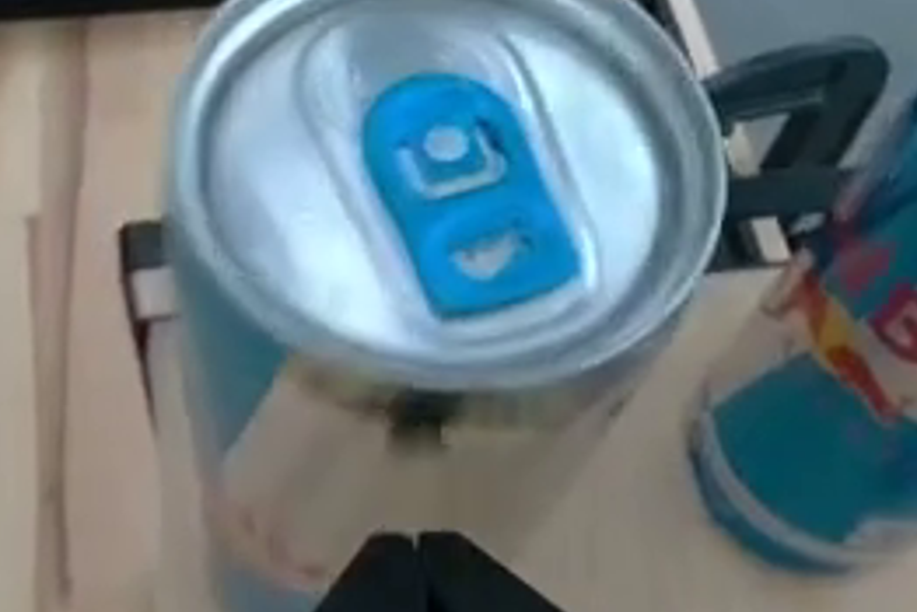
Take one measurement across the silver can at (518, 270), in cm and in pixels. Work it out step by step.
Real size ~ 4.9 cm
Edge pixels: (184, 315), (711, 245)
Size in pixels = sqrt((711 - 184)**2 + (315 - 245)**2) = 532 px
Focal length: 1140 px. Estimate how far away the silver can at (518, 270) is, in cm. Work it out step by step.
Distance = focal length * real size / size in pixels = 1140 * 4.9 / 532 = 10.5 cm
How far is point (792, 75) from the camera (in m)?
0.433
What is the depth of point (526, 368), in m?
0.096
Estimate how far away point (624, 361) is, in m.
0.099
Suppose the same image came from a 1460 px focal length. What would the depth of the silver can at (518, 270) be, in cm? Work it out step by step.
Distance = focal length * real size / size in pixels = 1460 * 4.9 / 532 = 13.4 cm
